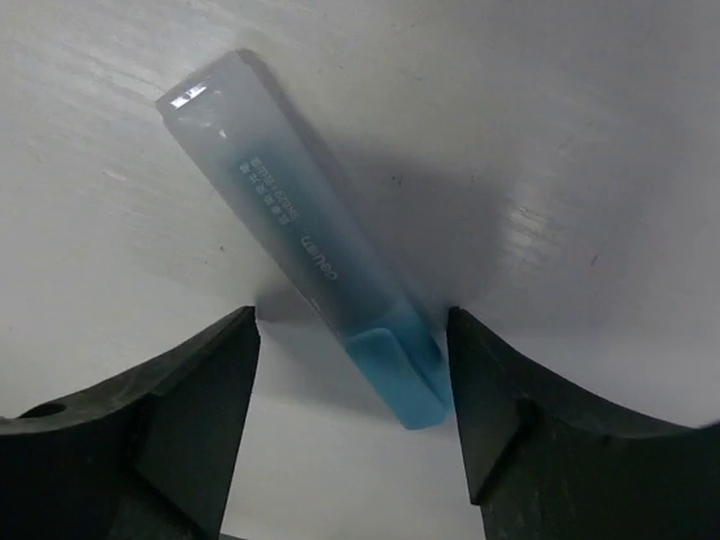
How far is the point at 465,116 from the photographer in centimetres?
11.1

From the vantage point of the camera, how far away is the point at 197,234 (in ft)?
0.447

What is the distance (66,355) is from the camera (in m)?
0.170

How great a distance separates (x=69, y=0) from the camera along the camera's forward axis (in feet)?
0.341

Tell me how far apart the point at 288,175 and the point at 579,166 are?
2.64 inches

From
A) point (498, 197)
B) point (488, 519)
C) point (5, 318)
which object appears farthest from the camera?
point (5, 318)

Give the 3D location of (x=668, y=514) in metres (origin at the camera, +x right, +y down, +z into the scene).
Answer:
(0.027, 0.021, 0.043)

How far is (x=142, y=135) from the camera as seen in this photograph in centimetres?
12.1

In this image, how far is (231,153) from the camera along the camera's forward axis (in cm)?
11.4

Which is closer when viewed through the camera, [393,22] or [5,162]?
[393,22]

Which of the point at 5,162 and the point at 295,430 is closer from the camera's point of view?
the point at 5,162

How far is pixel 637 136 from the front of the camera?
0.363 ft

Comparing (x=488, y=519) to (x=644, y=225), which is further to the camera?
(x=644, y=225)

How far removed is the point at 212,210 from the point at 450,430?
0.358ft

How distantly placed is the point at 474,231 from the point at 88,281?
111mm

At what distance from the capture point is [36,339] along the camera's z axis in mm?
167

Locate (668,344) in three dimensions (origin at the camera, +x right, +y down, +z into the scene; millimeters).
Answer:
(90, 22, 146)

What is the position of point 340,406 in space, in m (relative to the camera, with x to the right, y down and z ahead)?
(-0.007, 0.046, 0.174)

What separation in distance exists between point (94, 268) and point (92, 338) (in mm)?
30

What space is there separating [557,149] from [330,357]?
9.0 centimetres

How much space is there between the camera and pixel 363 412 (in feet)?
0.574

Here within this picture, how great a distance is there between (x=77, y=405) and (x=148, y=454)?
0.53 inches

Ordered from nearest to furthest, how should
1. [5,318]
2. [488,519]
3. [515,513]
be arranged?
[515,513]
[488,519]
[5,318]
